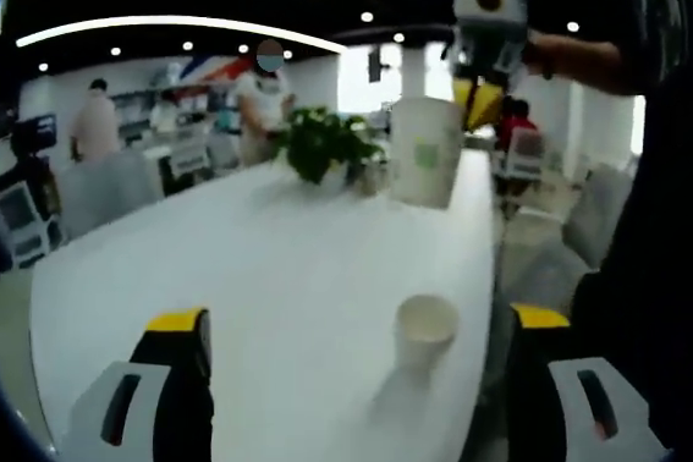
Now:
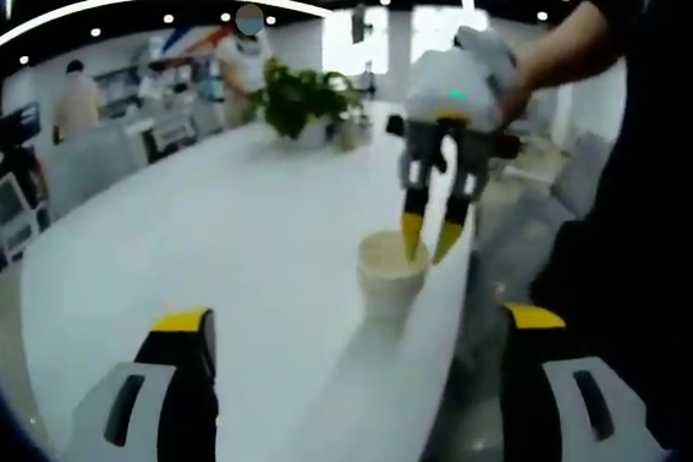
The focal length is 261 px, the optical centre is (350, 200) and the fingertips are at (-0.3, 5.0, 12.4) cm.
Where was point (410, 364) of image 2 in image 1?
[436, 408]
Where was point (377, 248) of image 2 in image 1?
[412, 308]
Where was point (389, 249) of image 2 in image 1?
[423, 309]
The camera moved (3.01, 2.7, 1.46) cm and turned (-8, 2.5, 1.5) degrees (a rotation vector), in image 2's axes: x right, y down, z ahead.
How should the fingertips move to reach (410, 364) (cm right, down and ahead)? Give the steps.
Match in image 1: (436, 408)
Lens distortion: too large to triangulate
Depth by eye ≈ 25.0 cm
Right of the camera ≈ 6.9 cm
Down from the camera ≈ 18.9 cm
From the fingertips = (right, down, depth) − fingertips = (6.9, 18.9, 25.0) − (-0.3, 5.0, 12.4) = (7.2, 13.9, 12.6) cm
Between the fingers? no
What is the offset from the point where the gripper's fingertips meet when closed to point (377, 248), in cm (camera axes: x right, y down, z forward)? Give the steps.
Match in image 1: (412, 308)
Lens distortion: too large to triangulate
Depth by eye ≈ 27.3 cm
Right of the camera ≈ 2.9 cm
Down from the camera ≈ 5.2 cm
From the fingertips = (right, down, depth) − fingertips = (2.9, 5.2, 27.3) − (-0.3, 5.0, 12.4) = (3.2, 0.2, 14.9) cm
Between the fingers? no
